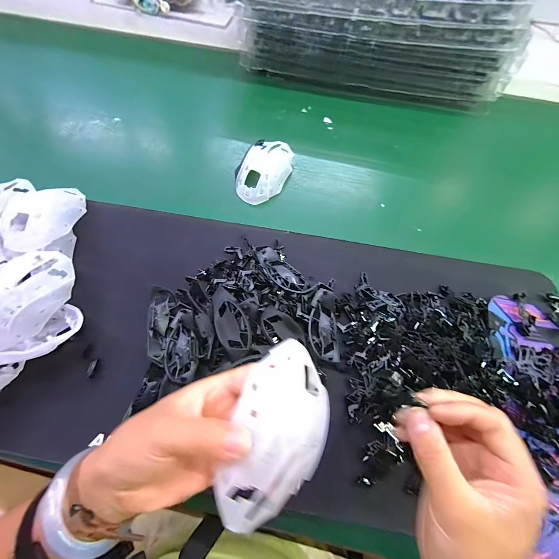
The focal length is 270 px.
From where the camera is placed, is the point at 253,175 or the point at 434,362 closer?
the point at 434,362

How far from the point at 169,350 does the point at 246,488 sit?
0.581 feet

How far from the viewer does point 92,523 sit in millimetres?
175

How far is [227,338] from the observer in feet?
0.954

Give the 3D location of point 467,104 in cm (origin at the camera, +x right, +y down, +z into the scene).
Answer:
(34.3, -31.8, 49.3)

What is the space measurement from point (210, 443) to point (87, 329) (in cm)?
24.2

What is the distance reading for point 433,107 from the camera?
1.756 ft

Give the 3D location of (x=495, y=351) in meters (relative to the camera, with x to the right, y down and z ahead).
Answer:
(0.232, 0.077, 0.291)

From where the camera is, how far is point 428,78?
0.475m

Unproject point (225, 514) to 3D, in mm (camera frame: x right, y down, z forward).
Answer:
(-31, 134, 155)

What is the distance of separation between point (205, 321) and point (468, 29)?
0.526m

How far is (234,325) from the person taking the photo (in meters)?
0.298

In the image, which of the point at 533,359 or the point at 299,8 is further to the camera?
the point at 299,8

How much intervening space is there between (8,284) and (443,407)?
0.396 meters

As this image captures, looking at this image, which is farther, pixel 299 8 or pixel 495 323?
pixel 299 8

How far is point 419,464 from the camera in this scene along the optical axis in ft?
0.565

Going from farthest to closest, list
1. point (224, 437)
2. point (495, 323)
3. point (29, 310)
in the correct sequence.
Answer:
point (495, 323)
point (29, 310)
point (224, 437)

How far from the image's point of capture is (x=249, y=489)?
0.157 meters

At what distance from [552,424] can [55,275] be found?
1.789 feet

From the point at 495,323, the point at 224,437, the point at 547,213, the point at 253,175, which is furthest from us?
the point at 547,213

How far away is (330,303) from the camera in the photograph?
31.2cm

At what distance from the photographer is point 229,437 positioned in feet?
0.500

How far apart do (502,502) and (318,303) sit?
8.11 inches
